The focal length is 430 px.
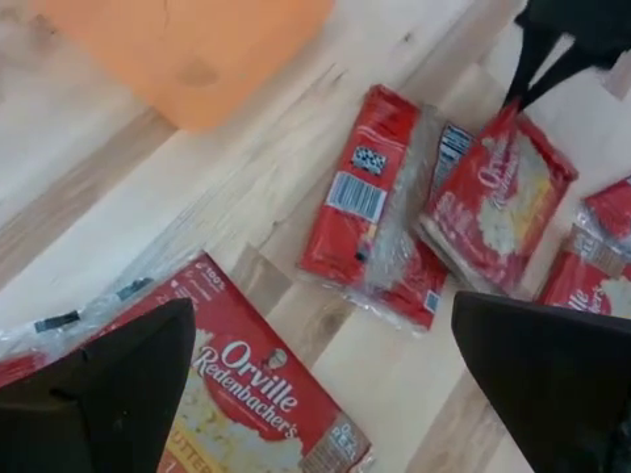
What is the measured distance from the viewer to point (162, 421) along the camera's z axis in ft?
0.275

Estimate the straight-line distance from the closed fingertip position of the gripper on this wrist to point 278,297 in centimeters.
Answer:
19.0

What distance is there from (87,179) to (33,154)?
1.57 inches

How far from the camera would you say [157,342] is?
3.23 inches

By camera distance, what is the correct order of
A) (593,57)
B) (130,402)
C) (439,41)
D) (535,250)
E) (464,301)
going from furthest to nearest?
(439,41)
(535,250)
(593,57)
(464,301)
(130,402)

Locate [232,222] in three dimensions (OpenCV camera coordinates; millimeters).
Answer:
(-60, -10, 303)

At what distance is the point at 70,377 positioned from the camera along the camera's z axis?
0.063 metres

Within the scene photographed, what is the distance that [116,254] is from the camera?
0.273m

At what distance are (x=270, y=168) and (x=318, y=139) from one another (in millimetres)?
49

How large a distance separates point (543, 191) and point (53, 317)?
1.241 ft

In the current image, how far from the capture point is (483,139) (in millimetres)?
347

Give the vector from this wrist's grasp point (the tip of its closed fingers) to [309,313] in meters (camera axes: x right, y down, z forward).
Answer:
(-0.006, 0.034, 0.190)

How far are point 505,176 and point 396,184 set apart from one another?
3.62 inches

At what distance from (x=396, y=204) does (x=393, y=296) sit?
70mm

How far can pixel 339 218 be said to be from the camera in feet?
1.022

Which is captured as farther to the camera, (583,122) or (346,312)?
(583,122)

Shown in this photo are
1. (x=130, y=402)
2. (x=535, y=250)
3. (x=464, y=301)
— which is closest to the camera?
(x=130, y=402)

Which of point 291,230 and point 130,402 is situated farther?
point 291,230

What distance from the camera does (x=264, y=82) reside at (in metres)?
0.343

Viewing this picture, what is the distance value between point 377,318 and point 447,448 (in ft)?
0.330

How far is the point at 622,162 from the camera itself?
1.374 feet

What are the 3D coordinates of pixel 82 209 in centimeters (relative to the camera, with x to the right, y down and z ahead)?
(-15.8, -1.8, 27.5)

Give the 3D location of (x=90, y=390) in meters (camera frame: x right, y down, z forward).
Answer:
(-0.034, 0.023, 0.060)

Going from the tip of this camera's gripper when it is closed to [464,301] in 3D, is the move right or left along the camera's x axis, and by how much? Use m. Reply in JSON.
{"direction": "right", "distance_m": 0.033}

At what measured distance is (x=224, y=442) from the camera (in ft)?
0.811

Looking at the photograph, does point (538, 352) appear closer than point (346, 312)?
Yes

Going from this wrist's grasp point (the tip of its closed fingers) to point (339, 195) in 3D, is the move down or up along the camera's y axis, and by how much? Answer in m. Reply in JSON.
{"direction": "up", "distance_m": 0.051}
